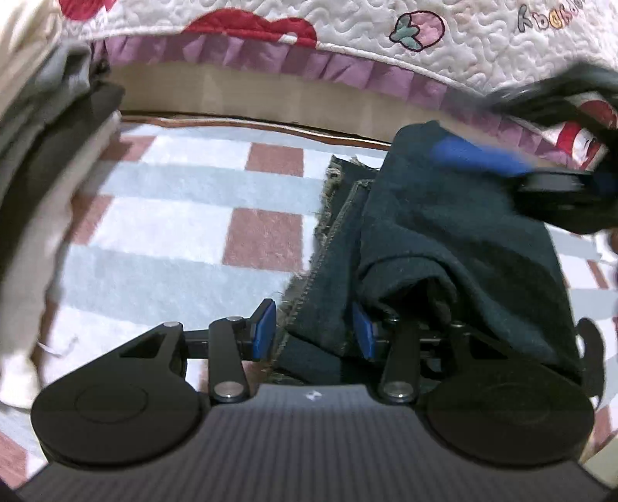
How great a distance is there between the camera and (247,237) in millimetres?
265

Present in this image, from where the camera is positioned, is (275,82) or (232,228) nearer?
(232,228)

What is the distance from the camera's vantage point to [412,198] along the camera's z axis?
17.0 cm

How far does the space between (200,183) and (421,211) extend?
0.774 feet

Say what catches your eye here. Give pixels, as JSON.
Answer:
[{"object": "dark garment", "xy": [444, 247]}]

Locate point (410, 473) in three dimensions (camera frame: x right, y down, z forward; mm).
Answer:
(17, 41, 36)

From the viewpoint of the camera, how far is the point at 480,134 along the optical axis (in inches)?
16.39

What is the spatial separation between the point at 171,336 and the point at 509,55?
524 millimetres

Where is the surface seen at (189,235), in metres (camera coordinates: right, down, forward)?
(-0.114, -0.003, 0.252)

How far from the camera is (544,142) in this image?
399 millimetres

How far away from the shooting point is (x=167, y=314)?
200 millimetres

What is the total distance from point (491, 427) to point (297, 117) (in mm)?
442

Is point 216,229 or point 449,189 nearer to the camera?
point 449,189

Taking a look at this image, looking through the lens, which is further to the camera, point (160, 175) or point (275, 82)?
point (275, 82)

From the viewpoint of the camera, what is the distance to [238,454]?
41mm

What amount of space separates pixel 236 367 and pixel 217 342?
0.057 feet

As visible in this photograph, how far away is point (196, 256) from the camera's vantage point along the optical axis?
239mm

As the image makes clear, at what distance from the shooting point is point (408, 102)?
0.391 meters
